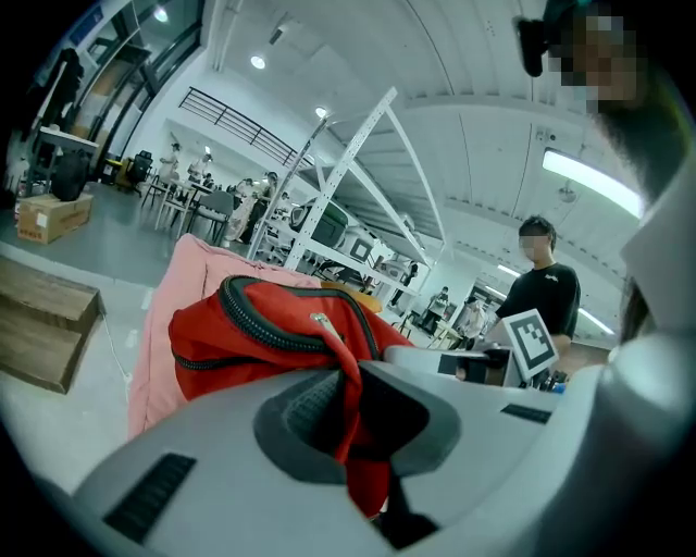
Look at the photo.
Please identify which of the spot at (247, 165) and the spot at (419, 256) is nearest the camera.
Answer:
The spot at (419, 256).
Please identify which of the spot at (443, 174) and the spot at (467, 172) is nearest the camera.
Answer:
The spot at (467, 172).
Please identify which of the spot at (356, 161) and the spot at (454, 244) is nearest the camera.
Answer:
The spot at (356, 161).
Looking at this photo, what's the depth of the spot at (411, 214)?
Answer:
Approx. 1.79 m.
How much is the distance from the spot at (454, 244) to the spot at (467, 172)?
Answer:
Approx. 2.71 m.
